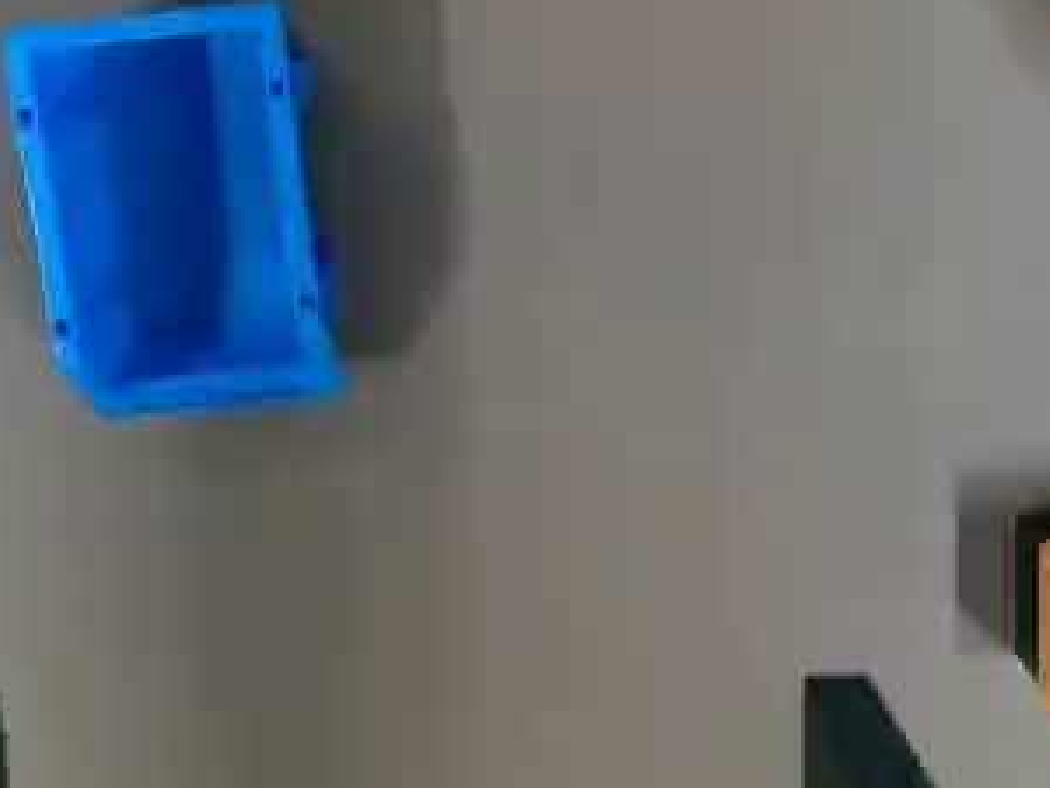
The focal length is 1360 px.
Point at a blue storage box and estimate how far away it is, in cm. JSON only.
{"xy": [155, 120], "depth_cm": 61.8}
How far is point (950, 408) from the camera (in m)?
0.643
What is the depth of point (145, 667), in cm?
67.1
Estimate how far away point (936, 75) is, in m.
0.614
